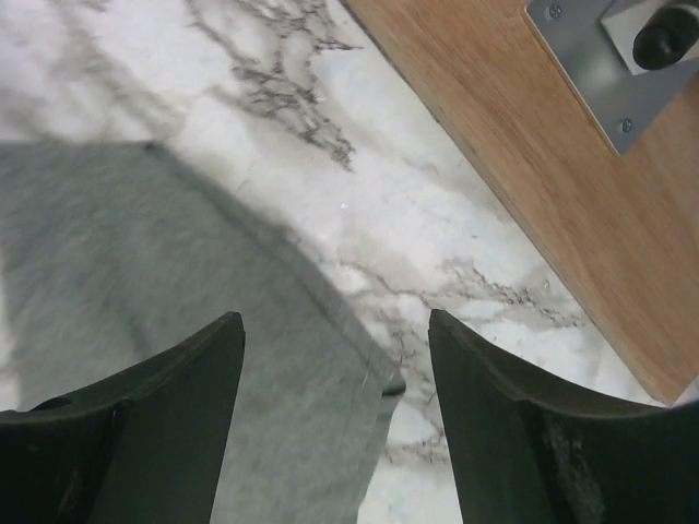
Suppose the photo fades out column by column, beginning on the left. Is the wooden board near (613, 221) gone before the middle of the picture? Return JSON.

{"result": "no"}

Which direction, left or right, would you tug the grey fabric near (125, 251) to get it farther from the middle of the image? Return JSON.

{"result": "left"}

